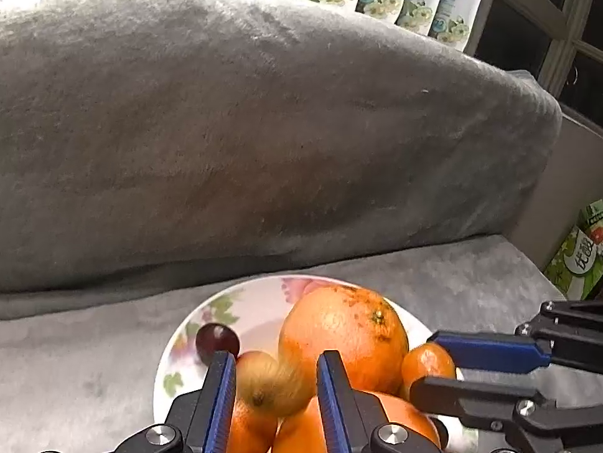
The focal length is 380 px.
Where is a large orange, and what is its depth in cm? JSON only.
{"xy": [351, 320], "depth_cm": 18.8}
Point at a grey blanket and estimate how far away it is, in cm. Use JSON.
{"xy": [133, 123], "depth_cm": 16.8}
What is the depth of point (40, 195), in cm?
16.9
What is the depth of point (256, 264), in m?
0.280
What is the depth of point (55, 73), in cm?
13.5
